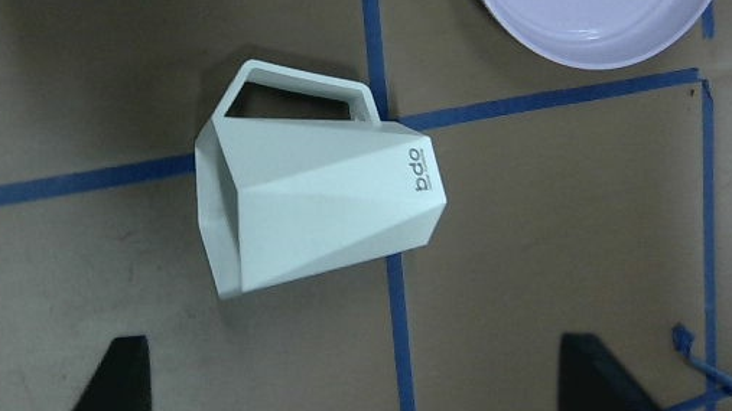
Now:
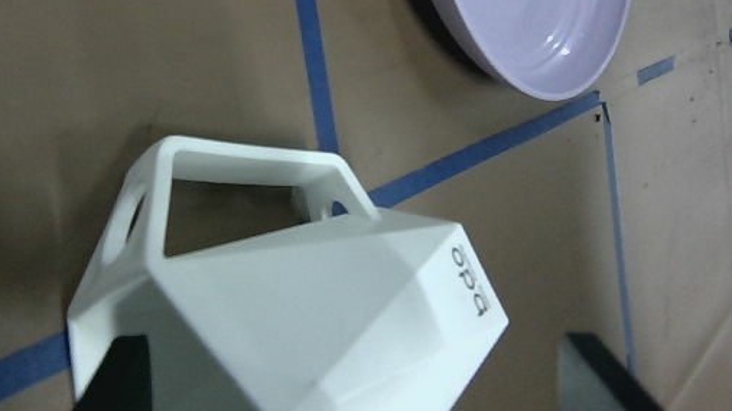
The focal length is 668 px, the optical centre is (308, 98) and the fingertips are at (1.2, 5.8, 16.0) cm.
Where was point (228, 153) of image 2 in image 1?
[287, 74]
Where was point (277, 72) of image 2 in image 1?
[342, 30]
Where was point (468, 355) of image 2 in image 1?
[396, 207]
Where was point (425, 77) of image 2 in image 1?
[474, 40]
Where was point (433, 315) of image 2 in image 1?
[374, 178]
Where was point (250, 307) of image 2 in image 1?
[251, 144]
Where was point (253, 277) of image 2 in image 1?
[260, 132]
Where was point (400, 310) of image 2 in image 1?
[347, 168]
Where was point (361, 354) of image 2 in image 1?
[305, 178]
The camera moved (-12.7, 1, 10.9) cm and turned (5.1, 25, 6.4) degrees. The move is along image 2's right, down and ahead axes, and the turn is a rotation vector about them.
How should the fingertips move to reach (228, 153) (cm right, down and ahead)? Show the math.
Match in image 1: (287, 74)
Lens distortion: small
Corrected for the turn = (287, 74) rotated by (-5.1, -25, -6.4) degrees = (-29, 156)
Shift in x = -29 − 228 = -257 px
Pixels from centre = -29 − 308 = -337 px
Depth = (focal length × move right − pixels from centre × move ahead) ÷ shift = (668 × (-12.7) − (-337) × 10.9) ÷ (-257) = (-8483.6 − (-3673.3)) ÷ (-257) = -4810.3 ÷ (-257) = 18.7 cm
Right of the camera = (x − centre x) × depth ÷ focal length = (228 − 308) × 18.7 ÷ 668 = -2.2 cm
Down from the camera = (y − centre y) × depth ÷ focal length = (153 − 98) × 18.7 ÷ 668 = 1.5 cm
Offset = (right, down, depth) − fingertips = (-2.2, 1.5, 18.7) − (1.2, 5.8, 16.0) = (-3.4, -4.3, 2.7) cm
Between the fingers? no
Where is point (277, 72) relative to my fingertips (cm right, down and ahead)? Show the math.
Match in image 1: (342, 30)
Lens distortion: small
Corrected for the turn = (342, 30) rotated by (-5.1, -25, -6.4) degrees = (33, 101)
Shift in x = 33 − 277 = -244 px
Pixels from centre = 33 − 308 = -275 px
Depth = (focal length × move right − pixels from centre × move ahead) ÷ shift = (668 × (-12.7) − (-275) × 10.9) ÷ (-244) = (-8483.6 − (-2997.5)) ÷ (-244) = -5486.1 ÷ (-244) = 22.5 cm
Right of the camera = (x − centre x) × depth ÷ focal length = (277 − 308) × 22.5 ÷ 668 = -1.0 cm
Down from the camera = (y − centre y) × depth ÷ focal length = (72 − 98) × 22.5 ÷ 668 = -0.9 cm
Offset = (right, down, depth) − fingertips = (-1.0, -0.9, 22.5) − (1.2, 5.8, 16.0) = (-2.2, -6.7, 6.5) cm
Between the fingers? no
